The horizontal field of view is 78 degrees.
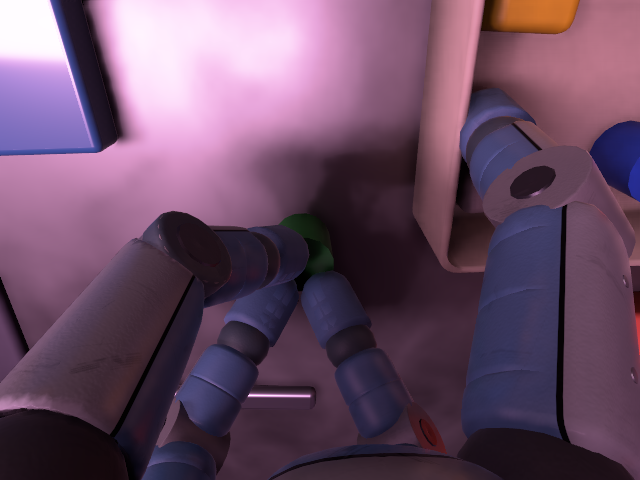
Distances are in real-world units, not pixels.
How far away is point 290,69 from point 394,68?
0.040 metres

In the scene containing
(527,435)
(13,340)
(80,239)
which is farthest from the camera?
(13,340)

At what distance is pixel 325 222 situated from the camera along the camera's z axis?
0.597 feet

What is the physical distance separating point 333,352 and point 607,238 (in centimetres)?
9.7

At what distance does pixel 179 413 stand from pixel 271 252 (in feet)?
0.183

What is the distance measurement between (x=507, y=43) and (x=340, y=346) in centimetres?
12.6

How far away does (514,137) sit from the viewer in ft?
0.309

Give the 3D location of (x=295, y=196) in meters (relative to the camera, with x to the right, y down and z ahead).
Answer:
(-0.011, -0.019, 0.175)

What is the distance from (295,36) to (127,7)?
0.059 meters

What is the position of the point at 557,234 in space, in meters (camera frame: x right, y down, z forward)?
(0.039, -0.001, 0.065)

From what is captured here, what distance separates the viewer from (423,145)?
154mm

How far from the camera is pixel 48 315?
0.665 feet

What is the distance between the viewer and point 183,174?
0.169 metres

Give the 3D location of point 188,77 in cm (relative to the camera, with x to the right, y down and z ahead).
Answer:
(-5.0, -6.2, 15.1)

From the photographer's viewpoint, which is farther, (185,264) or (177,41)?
(177,41)

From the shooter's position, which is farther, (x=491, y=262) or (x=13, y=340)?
(x=13, y=340)

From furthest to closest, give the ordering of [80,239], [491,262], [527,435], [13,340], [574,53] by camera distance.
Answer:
[13,340] > [80,239] > [574,53] > [491,262] > [527,435]

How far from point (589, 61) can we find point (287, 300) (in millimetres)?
145

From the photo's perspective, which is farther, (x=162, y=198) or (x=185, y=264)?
(x=162, y=198)

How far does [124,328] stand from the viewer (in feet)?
0.202

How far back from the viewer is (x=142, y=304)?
0.067 m

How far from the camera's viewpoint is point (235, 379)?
13.0 cm

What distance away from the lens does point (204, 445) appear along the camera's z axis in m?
0.121
